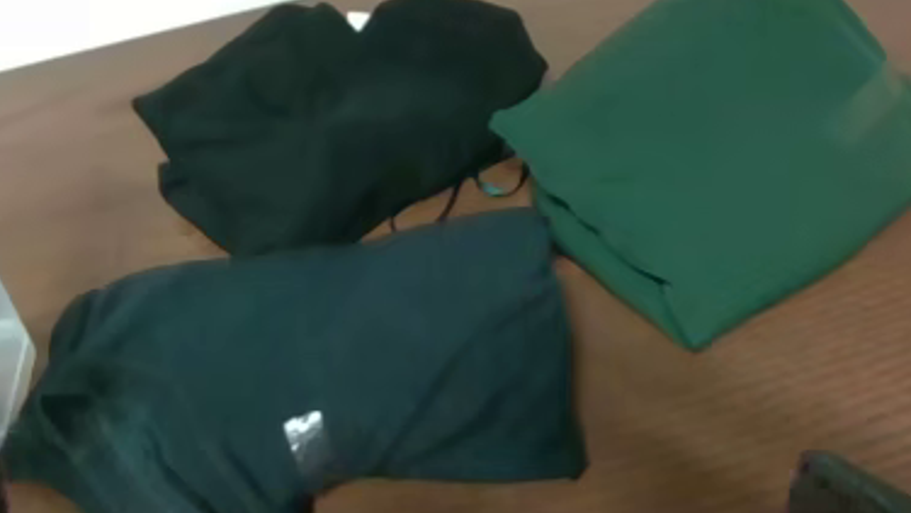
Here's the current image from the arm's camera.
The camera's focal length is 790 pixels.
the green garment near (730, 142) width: 15.6 cm
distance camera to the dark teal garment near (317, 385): 26.2 cm
